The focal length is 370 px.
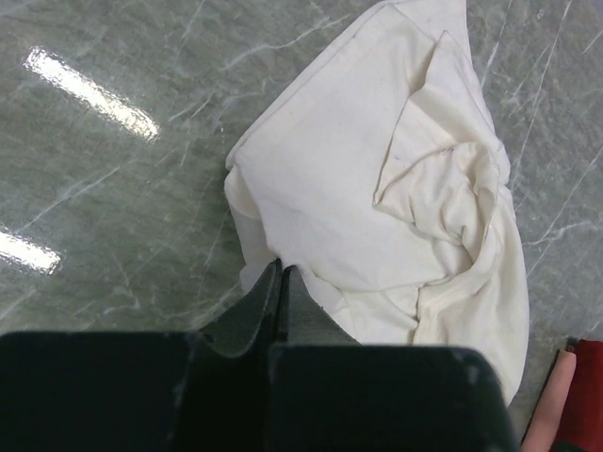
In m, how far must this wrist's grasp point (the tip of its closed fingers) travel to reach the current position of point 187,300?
0.172

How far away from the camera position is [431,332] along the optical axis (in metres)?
0.405

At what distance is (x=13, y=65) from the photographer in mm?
224

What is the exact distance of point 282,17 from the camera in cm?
29.6

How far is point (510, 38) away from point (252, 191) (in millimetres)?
368

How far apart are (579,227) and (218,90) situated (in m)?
0.571

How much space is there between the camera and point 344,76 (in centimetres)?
32.6

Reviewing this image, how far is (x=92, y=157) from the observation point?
24.9 centimetres

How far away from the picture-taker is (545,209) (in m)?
0.506

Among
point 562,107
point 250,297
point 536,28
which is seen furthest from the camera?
point 562,107

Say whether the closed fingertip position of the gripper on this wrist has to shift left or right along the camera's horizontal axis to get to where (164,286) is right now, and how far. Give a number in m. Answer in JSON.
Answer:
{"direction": "left", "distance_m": 0.099}

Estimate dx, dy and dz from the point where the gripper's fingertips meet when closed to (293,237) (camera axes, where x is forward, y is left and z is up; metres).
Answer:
(0.174, 0.000, 0.009)

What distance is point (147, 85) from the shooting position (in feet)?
0.847

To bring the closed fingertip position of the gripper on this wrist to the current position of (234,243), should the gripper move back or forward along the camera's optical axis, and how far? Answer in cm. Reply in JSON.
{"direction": "forward", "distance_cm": 15.5}

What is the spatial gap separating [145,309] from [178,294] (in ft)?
0.086

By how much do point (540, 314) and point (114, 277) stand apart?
0.566 m

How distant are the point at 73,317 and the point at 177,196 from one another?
112mm

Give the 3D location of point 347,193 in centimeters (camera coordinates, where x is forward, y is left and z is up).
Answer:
(34.1, -4.3, 3.2)

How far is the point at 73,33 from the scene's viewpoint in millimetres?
235

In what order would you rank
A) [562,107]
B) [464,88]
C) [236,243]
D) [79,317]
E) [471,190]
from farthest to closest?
[562,107] > [471,190] > [464,88] > [236,243] > [79,317]

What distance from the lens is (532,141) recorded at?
0.472 m

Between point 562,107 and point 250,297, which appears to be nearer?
point 250,297

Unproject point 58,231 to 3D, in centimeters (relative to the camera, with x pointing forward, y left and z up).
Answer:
(24.6, 16.3, -0.2)

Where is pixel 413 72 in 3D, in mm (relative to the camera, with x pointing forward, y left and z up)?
(348, -107, 148)

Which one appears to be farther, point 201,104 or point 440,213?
point 440,213

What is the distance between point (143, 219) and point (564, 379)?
632 millimetres

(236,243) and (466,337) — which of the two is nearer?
(236,243)
